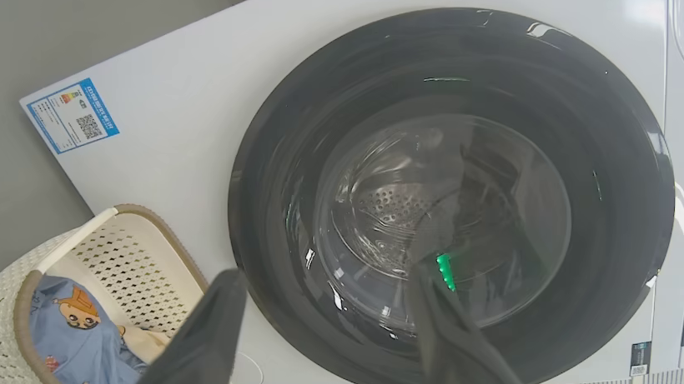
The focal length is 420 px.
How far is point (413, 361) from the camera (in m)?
0.53
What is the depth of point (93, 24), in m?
0.63
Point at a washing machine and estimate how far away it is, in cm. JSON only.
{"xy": [422, 99], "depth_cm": 39.2}
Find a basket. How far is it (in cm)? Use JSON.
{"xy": [122, 255], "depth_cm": 51.2}
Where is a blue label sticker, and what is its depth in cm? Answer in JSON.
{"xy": [73, 117], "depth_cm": 46.7}
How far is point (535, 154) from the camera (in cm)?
41.4
